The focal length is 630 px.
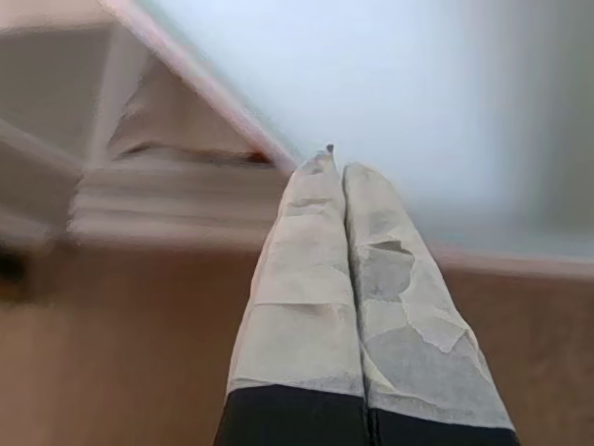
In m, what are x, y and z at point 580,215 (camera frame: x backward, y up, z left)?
(-0.632, 0.008, -0.282)

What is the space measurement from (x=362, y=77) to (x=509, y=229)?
0.383 meters

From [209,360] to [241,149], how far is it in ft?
1.162

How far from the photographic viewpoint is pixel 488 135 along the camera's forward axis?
47.6 centimetres

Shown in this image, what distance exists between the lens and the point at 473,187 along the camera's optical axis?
59.8cm

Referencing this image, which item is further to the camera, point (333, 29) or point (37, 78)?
point (37, 78)

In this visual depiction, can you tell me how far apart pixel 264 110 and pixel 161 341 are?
648 millimetres

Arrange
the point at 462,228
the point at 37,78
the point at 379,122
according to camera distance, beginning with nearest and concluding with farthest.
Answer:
the point at 379,122
the point at 462,228
the point at 37,78

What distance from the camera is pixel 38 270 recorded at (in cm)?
112.8

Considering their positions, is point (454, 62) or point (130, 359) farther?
point (130, 359)

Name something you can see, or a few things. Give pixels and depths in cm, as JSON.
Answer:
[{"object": "door", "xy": [413, 33], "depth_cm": 35.3}]

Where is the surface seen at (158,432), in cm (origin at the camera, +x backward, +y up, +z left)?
(-99.8, -33.1, 21.9)

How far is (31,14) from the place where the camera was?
1.802 feet

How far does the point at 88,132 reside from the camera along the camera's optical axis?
41.33 inches

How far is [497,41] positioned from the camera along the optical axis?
0.352 metres

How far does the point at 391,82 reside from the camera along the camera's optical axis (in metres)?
0.410

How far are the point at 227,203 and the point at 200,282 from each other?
15.1 centimetres

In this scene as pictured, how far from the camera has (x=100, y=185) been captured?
105.0 centimetres
